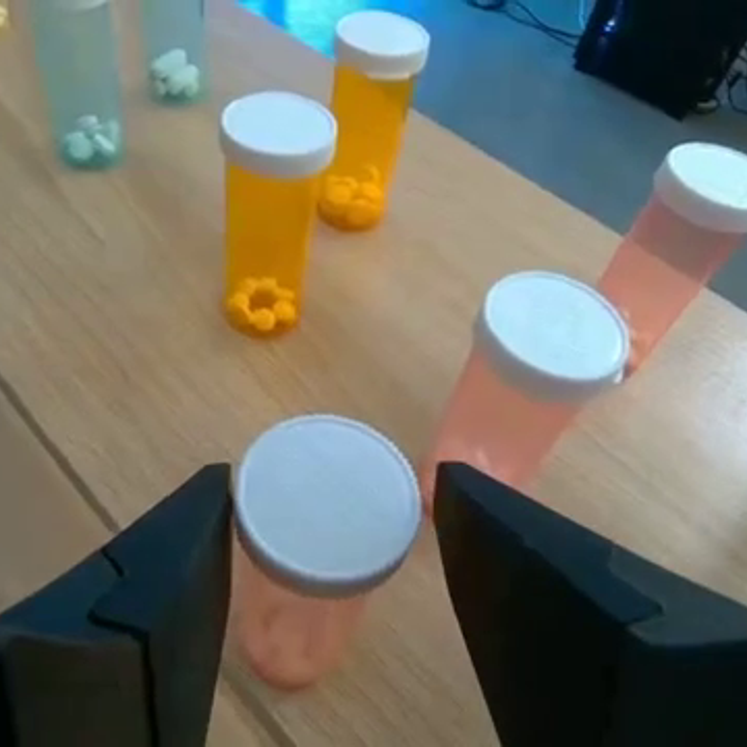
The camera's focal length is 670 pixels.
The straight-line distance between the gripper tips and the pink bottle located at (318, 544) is 0.014 meters.
